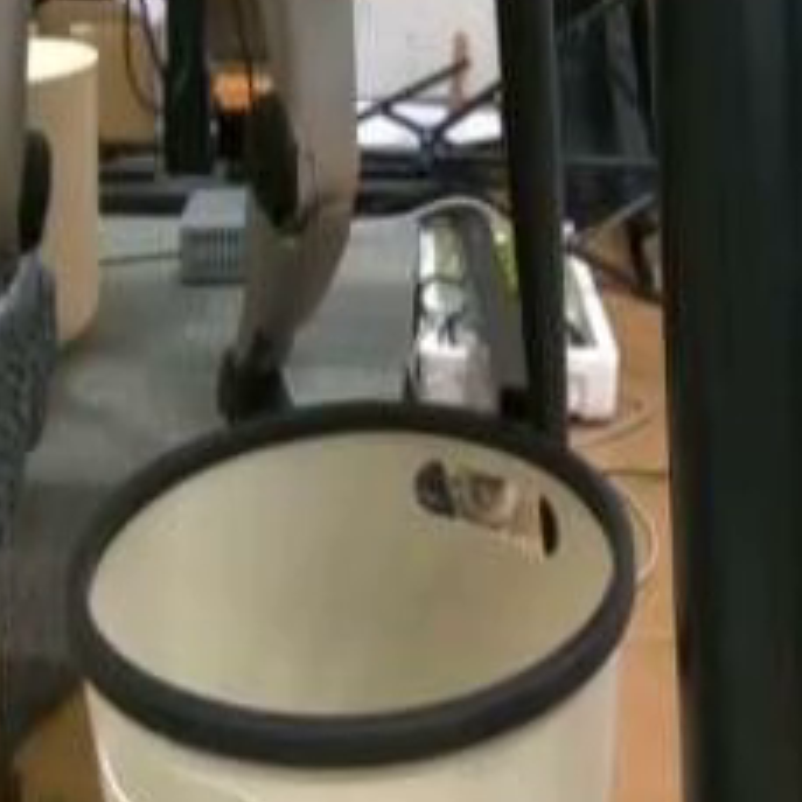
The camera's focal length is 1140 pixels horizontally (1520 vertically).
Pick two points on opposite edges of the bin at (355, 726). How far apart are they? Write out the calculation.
True size ≈ 19.1 cm
Opposite edges: (95, 731), (613, 722)
Size in the image = √((613 - 95)² + (731 - 722)²) = 518 px
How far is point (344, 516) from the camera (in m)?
0.57
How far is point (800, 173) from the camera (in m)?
0.30
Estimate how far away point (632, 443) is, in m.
1.54
